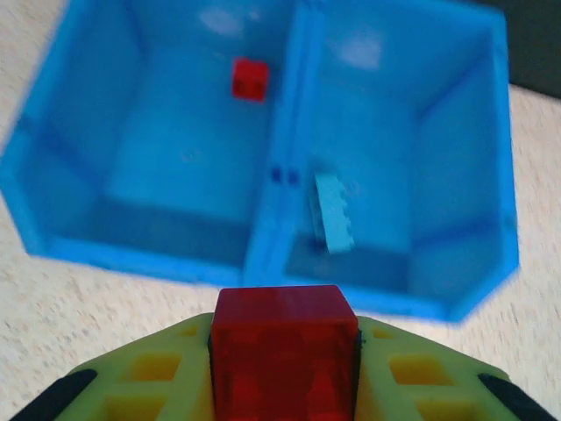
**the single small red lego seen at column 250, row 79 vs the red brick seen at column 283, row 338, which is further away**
single small red lego

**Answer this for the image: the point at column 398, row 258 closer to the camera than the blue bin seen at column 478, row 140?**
no

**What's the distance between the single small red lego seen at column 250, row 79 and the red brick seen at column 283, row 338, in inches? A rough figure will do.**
11

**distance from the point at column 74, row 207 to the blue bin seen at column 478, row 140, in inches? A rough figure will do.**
12

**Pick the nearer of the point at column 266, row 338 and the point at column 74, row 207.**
point at column 266, row 338

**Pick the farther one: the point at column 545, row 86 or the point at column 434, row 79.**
point at column 545, row 86

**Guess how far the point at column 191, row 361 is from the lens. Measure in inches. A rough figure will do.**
3

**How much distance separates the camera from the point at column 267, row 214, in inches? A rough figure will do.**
8

